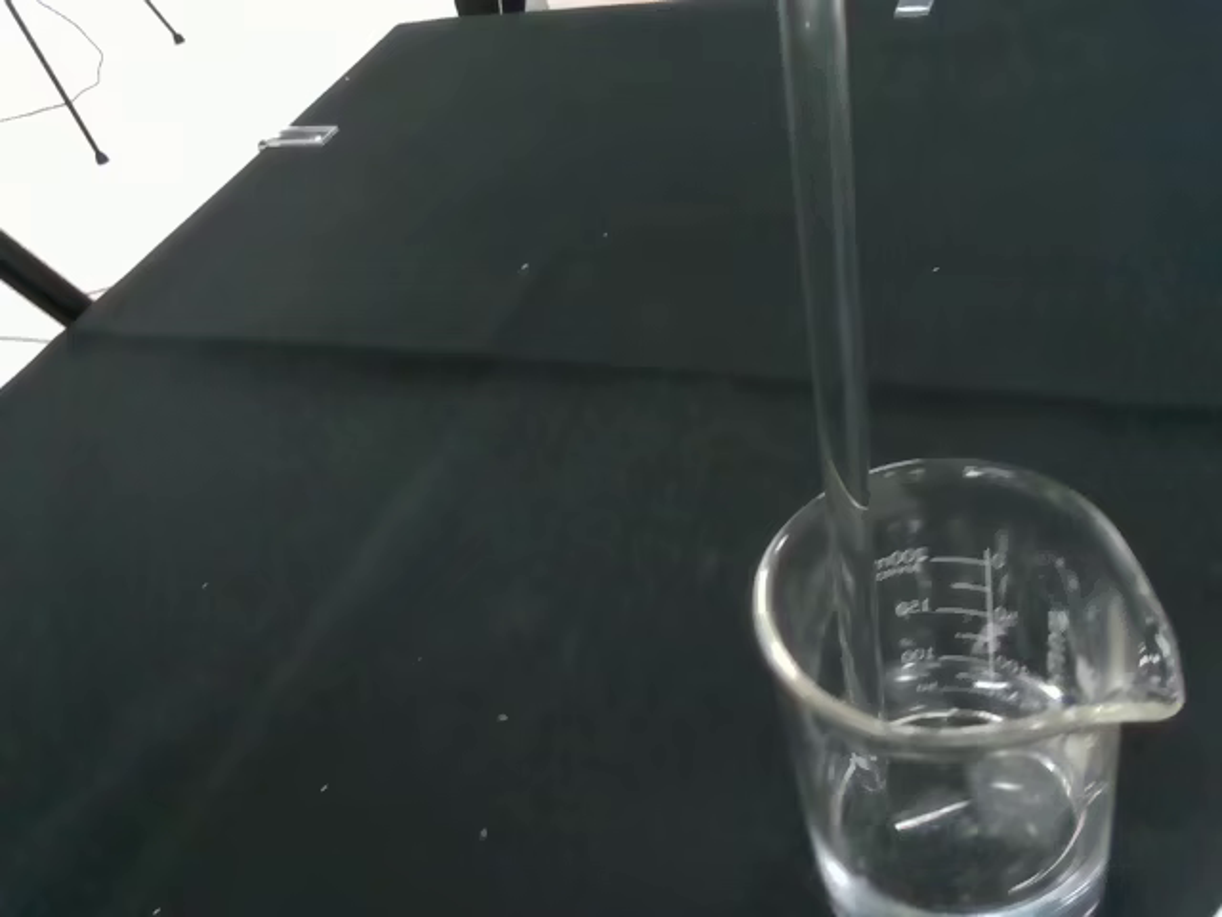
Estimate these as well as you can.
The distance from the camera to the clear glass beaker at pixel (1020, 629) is 10 inches.
